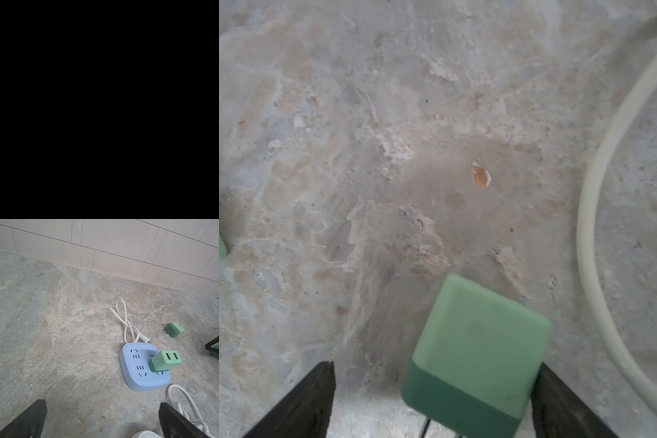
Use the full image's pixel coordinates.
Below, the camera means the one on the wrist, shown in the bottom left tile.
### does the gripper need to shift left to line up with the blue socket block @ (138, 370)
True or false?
False.

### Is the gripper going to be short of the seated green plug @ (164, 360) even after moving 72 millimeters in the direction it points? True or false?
True.

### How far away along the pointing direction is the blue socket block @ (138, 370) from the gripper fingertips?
About 129 millimeters.

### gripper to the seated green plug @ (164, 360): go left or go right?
Right.

